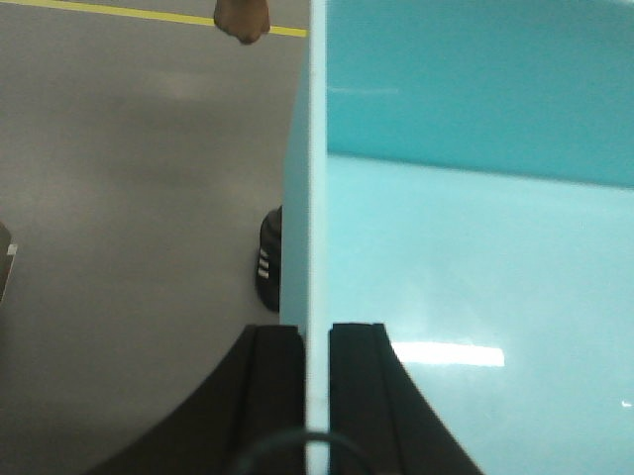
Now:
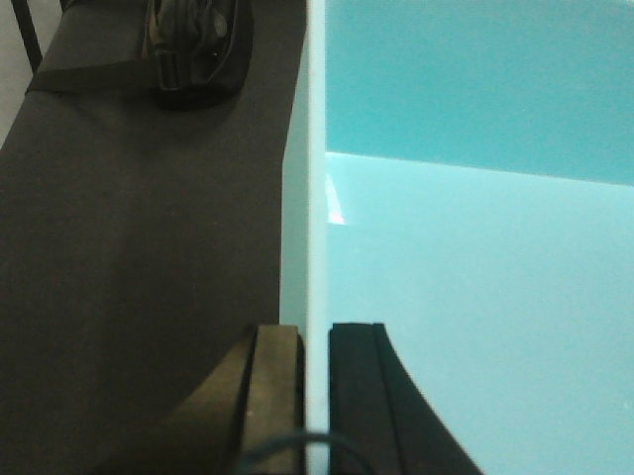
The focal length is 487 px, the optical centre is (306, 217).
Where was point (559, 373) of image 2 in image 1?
[563, 373]
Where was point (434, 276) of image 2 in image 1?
[437, 274]
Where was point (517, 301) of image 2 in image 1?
[521, 300]
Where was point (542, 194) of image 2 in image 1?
[546, 191]
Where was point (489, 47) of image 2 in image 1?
[494, 41]
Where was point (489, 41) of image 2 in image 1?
[494, 35]
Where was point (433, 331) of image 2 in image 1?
[436, 330]
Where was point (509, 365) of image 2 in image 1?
[513, 365]
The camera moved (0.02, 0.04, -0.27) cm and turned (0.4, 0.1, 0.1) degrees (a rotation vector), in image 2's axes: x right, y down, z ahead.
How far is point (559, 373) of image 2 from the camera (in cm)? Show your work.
Same point in image 1: (563, 373)
Lens distortion: small
Without the rotation = (563, 373) rotated by (-0.4, -0.1, -0.1) degrees = (563, 376)
Disparity in x = 563 - 559 = 4 px, too small to triangulate
Estimated depth ≈ 21.4 cm
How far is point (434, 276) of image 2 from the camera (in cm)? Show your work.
Same point in image 1: (437, 274)
Lens distortion: small
Without the rotation = (437, 274) rotated by (-0.4, -0.1, -0.1) degrees = (436, 277)
Disparity in x = 436 - 434 = 2 px, too small to triangulate
Estimated depth ≈ 22.3 cm
